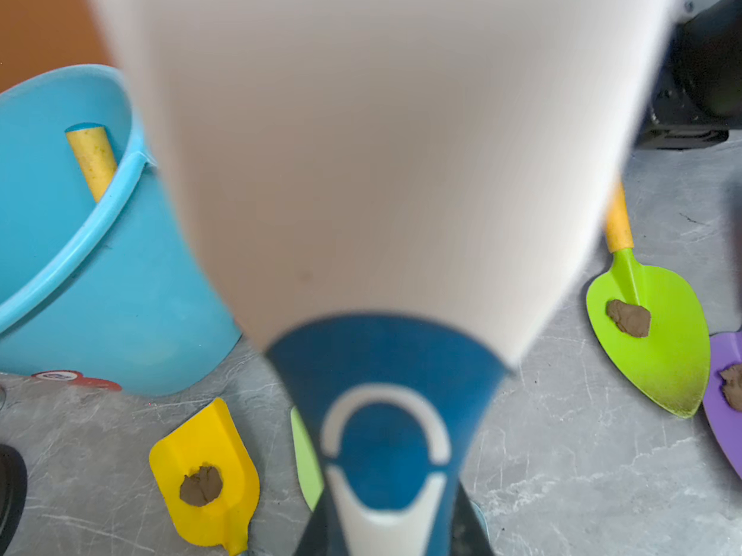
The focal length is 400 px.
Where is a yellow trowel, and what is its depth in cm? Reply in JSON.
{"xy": [209, 457], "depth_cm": 30.6}
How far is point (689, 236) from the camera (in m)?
0.311
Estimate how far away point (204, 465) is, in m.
0.304
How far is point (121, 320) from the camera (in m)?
0.247
